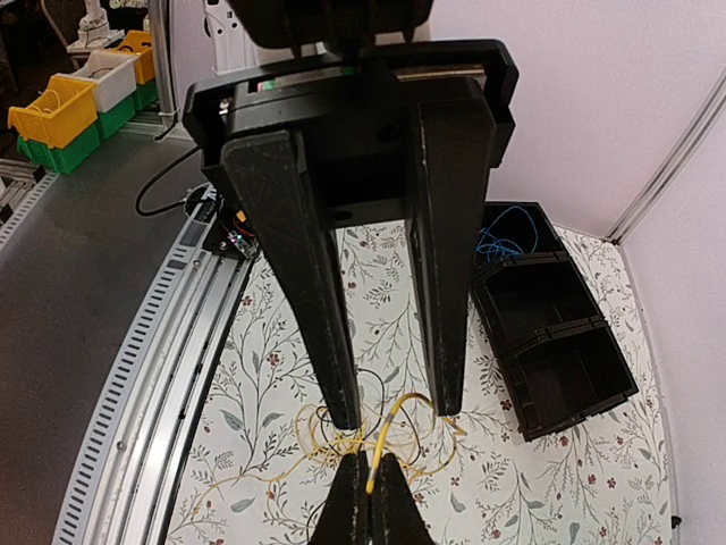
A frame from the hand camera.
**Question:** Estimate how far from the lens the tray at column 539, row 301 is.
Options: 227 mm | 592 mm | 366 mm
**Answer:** 592 mm

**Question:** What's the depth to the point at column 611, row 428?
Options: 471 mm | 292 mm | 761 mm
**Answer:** 471 mm

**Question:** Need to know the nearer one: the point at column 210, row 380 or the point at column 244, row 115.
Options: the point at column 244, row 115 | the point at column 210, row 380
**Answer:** the point at column 244, row 115

